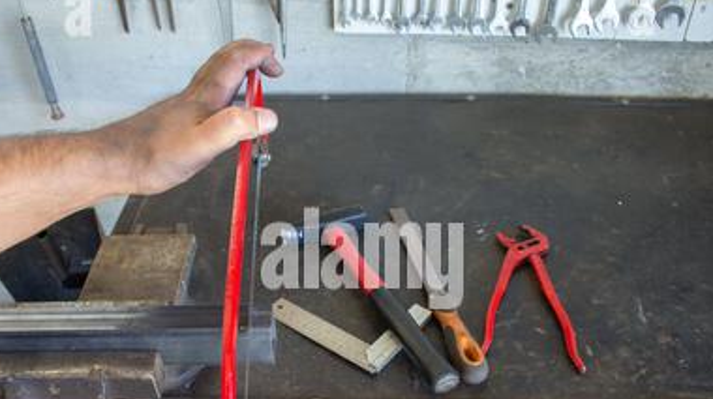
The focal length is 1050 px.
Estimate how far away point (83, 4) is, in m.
1.562
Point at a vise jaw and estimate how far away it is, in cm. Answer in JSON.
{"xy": [89, 390], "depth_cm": 101.7}
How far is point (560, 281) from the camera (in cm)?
130.1
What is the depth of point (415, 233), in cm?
135.5
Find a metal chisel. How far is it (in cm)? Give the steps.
Location: (445, 317)
Edge pixels: (396, 208), (479, 383)
Span in pixels = √((479 − 396)² + (383 − 208)²) = 194 px
True span ≈ 21.9 cm
Distance = focal length × true span / span in pixels = 1050 × 21.9 / 194 = 118.5 cm
